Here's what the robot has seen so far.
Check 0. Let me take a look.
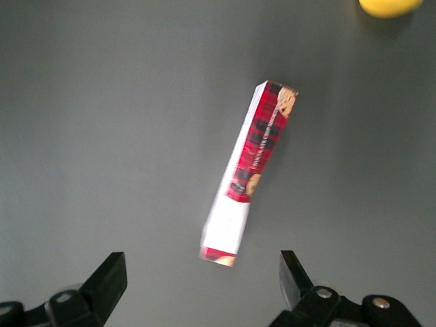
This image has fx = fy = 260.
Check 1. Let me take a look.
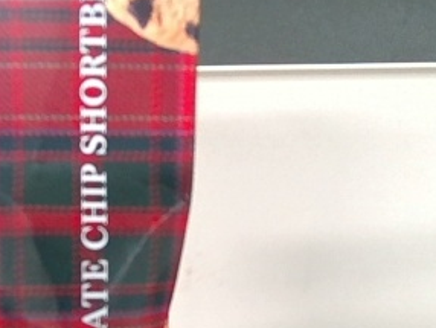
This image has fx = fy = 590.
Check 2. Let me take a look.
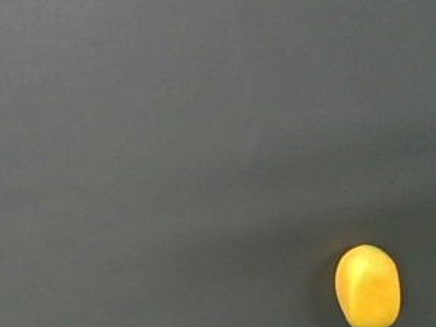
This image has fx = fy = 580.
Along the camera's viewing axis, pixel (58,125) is 51.4 cm out.
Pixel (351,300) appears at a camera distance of 53.5 cm.
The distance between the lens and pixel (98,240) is 53.9 cm.
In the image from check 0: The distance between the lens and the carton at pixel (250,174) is 31.4 cm.
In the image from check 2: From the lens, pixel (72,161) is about 52.2 cm away.
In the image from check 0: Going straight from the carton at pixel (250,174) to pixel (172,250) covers 20.6 cm.
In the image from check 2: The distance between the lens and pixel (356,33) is 52.1 cm.
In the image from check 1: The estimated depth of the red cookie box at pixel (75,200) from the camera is 9.7 cm.
